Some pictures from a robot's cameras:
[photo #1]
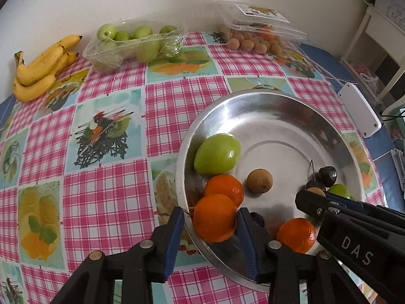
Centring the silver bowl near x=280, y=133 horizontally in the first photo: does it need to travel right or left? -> left
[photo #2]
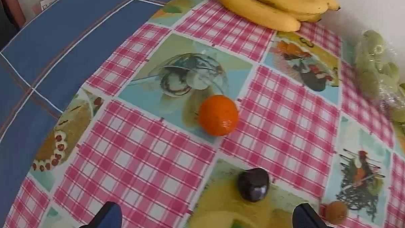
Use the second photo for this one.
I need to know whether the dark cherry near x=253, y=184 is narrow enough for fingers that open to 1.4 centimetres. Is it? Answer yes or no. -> no
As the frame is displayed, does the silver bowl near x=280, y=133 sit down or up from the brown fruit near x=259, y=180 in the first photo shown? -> up
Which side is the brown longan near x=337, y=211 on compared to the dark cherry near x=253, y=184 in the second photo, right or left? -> right
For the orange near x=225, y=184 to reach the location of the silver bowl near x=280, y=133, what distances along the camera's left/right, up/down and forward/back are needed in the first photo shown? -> 8.3 centimetres right, 6.1 centimetres up, 6.4 centimetres forward
